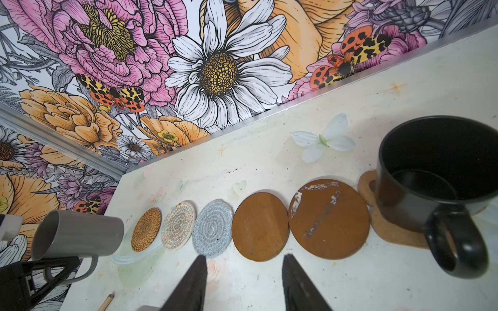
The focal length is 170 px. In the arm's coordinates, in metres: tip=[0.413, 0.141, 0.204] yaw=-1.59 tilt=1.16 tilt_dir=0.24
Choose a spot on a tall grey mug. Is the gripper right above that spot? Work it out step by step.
Tall grey mug: at (71, 233)
Spot straight below the gripper: (316, 283)
Offset right in the picture ≈ -0.343 m
Offset up in the picture ≈ 0.069 m
Picture right, in the arm's axes = (cos(yaw), sin(yaw)) = (cos(-1.59), sin(-1.59)) = (-0.019, -1.000)
Picture up, in the arm's axes = (-sin(yaw), cos(yaw)) = (1.000, -0.019)
Move = offset right * picture right + offset up * picture up = -0.343 * (-0.019, -1.000) + 0.069 * (1.000, -0.019) = (0.076, 0.342) m
Goal = tip + move = (0.413, 0.141) + (0.076, 0.342) = (0.489, 0.483) m
Length of the move = sqrt(0.076^2 + 0.342^2) = 0.350 m
Lined up (within 0.02 m)? 0.350 >= 0.02, so no
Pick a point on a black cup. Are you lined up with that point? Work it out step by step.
Black cup: at (436, 185)
Spot straight below the gripper: (316, 283)
Offset right in the picture ≈ 0.162 m
Offset up in the picture ≈ 0.087 m
Picture right, in the arm's axes = (cos(yaw), sin(yaw)) = (cos(-1.59), sin(-1.59)) = (-0.019, -1.000)
Picture up, in the arm's axes = (-sin(yaw), cos(yaw)) = (1.000, -0.019)
Move = offset right * picture right + offset up * picture up = 0.162 * (-0.019, -1.000) + 0.087 * (1.000, -0.019) = (0.084, -0.164) m
Goal = tip + move = (0.413, 0.141) + (0.084, -0.164) = (0.497, -0.023) m
Length of the move = sqrt(0.084^2 + (-0.164)^2) = 0.184 m
Lined up (within 0.02 m)? 0.184 >= 0.02, so no
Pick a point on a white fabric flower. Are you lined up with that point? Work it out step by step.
White fabric flower: at (225, 91)
Spot straight below the gripper: (316, 283)
Offset right in the picture ≈ -0.112 m
Offset up in the picture ≈ 0.384 m
Picture right, in the arm's axes = (cos(yaw), sin(yaw)) = (cos(-1.59), sin(-1.59)) = (-0.019, -1.000)
Picture up, in the arm's axes = (-sin(yaw), cos(yaw)) = (1.000, -0.019)
Move = offset right * picture right + offset up * picture up = -0.112 * (-0.019, -1.000) + 0.384 * (1.000, -0.019) = (0.386, 0.105) m
Goal = tip + move = (0.413, 0.141) + (0.386, 0.105) = (0.799, 0.246) m
Length of the move = sqrt(0.386^2 + 0.105^2) = 0.400 m
Lined up (within 0.02 m)? 0.400 >= 0.02, so no
